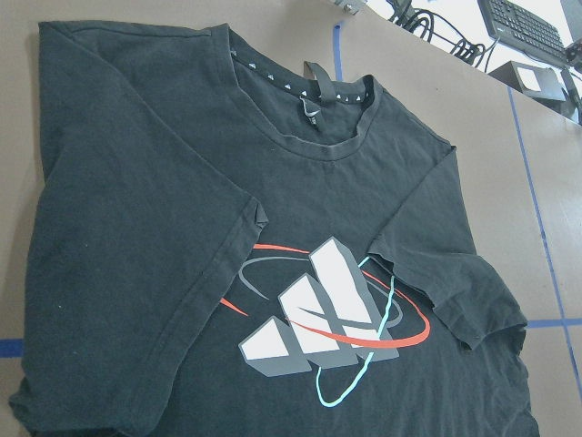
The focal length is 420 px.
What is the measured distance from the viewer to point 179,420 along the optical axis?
275 millimetres

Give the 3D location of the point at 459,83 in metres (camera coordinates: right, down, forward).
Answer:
(0.253, -0.207, 0.636)

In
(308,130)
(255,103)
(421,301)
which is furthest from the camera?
(421,301)

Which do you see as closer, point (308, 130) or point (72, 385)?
point (72, 385)

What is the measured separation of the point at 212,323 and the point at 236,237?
70 millimetres

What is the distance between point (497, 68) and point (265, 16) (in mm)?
667

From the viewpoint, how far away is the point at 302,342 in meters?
0.35

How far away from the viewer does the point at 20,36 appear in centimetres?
28.6

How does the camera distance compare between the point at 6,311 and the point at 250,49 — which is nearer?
the point at 6,311

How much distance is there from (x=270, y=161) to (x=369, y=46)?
24.7 centimetres

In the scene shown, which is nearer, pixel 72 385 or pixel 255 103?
pixel 72 385

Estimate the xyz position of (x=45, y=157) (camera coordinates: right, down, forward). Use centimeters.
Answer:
(-16.0, -4.1, 27.3)

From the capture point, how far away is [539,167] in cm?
71.7

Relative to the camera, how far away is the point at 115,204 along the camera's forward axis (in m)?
0.29

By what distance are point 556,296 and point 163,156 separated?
0.60 meters

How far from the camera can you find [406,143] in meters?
0.51

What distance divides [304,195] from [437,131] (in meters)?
0.27

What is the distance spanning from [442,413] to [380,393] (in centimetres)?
8.4

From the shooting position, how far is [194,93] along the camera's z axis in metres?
0.35

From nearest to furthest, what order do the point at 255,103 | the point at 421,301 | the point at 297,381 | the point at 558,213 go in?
the point at 297,381, the point at 255,103, the point at 421,301, the point at 558,213

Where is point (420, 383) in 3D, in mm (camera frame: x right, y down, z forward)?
(125, 157, 409)

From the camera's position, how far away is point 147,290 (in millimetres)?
286

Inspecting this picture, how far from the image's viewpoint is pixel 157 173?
1.032 ft
